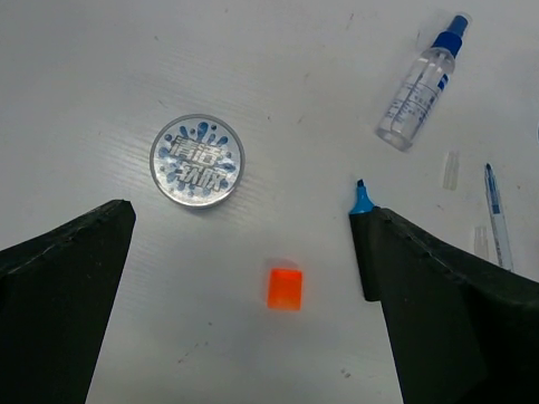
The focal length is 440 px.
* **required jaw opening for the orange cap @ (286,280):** 0.026 m
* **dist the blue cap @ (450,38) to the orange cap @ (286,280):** 0.248 m
